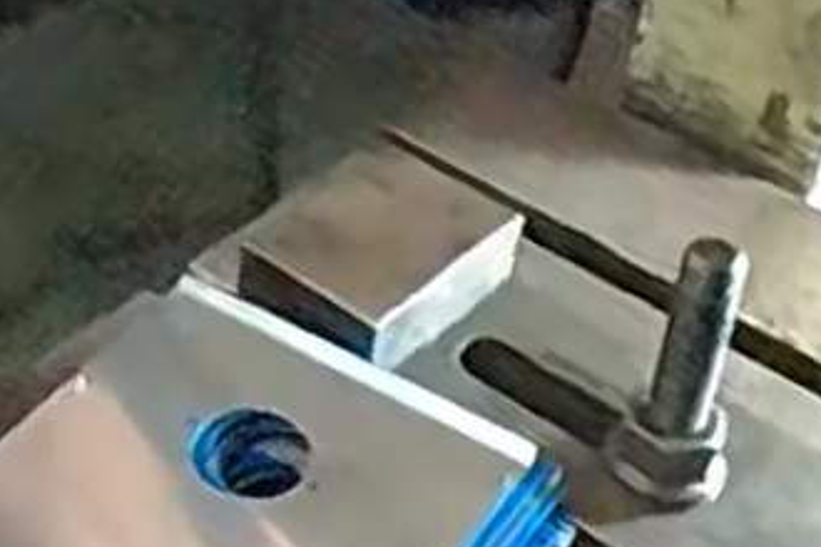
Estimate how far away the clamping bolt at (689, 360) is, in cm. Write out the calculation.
Edges: (694, 240), (664, 510)
Real span ≈ 8.9 cm
Span in the image = sqrt((694 - 664)^2 + (510 - 240)^2) = 272 px
Focal length ≈ 1710 px
Distance = focal length * real span / span in the image = 1710 * 8.9 / 272 = 56.0 cm
